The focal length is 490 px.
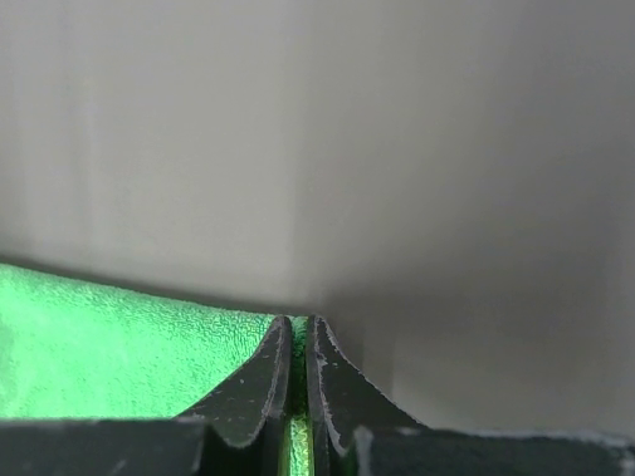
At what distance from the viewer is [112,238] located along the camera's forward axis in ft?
0.673

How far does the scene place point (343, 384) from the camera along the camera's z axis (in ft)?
0.297

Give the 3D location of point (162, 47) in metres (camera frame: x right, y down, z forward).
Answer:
(-0.054, -0.066, 0.173)

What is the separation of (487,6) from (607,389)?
9.1cm

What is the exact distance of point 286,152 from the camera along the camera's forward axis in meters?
0.149

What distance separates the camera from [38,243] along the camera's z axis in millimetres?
241

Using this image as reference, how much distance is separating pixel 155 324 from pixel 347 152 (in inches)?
4.06

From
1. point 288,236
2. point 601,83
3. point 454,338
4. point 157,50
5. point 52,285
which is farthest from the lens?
point 52,285

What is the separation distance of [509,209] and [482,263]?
1.5 centimetres

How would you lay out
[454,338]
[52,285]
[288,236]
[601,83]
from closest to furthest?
1. [601,83]
2. [454,338]
3. [288,236]
4. [52,285]

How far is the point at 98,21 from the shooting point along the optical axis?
0.190 metres

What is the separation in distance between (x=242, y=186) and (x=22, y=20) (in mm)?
146

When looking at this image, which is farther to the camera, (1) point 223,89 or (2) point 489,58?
(1) point 223,89

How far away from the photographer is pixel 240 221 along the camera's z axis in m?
0.163

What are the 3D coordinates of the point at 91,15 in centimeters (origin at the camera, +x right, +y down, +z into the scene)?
(-8.8, -8.6, 19.3)

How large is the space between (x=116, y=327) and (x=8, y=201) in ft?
0.354

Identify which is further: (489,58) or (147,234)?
(147,234)

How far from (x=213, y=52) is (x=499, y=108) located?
9.3 centimetres

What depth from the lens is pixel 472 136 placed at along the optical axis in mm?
119

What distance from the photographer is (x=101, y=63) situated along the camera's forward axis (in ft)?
0.634

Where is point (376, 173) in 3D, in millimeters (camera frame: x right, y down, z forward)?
(16, -17, 134)

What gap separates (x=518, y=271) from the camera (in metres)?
0.116
